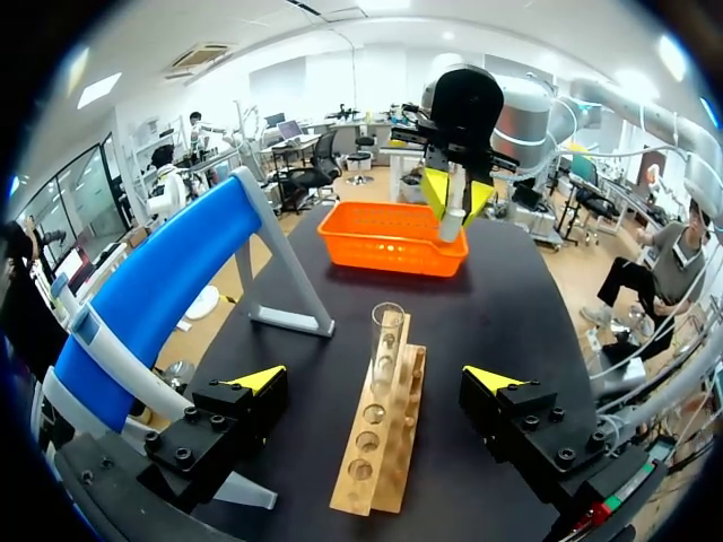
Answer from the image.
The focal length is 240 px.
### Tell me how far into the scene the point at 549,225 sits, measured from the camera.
1751 mm

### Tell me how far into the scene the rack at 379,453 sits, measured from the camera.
180 mm

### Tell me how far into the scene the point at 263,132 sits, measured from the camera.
2411 mm

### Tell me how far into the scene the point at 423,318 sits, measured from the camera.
404 mm

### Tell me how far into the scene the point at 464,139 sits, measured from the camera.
196 mm

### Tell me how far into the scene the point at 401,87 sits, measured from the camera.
3558 mm

